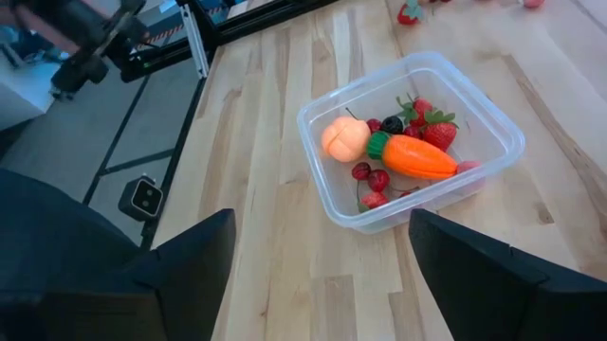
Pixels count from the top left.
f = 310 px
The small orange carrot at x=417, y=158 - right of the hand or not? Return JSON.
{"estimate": true}
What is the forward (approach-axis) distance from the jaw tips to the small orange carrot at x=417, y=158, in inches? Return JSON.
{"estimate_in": 7}
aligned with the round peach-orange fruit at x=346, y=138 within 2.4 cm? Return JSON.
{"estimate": false}
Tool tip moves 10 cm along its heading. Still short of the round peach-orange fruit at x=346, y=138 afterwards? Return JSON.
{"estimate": true}
